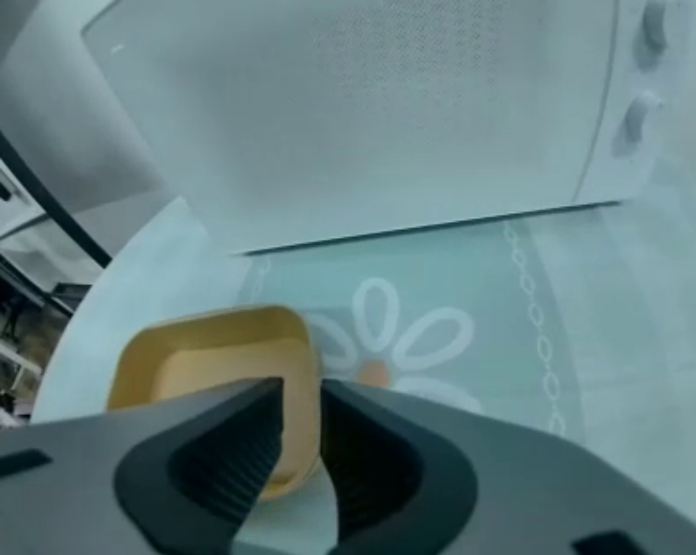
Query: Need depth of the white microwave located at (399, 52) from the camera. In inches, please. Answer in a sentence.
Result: The white microwave located at (399, 52) has a depth from the camera of 5.0 in.
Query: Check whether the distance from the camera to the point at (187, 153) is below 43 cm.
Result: yep
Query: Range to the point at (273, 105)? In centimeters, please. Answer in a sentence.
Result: The z-distance from the camera to the point at (273, 105) is 15.0 cm.
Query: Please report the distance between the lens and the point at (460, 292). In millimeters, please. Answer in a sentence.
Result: The distance between the lens and the point at (460, 292) is 215 mm.
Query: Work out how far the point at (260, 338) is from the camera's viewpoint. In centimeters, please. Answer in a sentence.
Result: The point at (260, 338) sits 21.1 cm from the camera.
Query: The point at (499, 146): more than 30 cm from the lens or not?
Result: nope
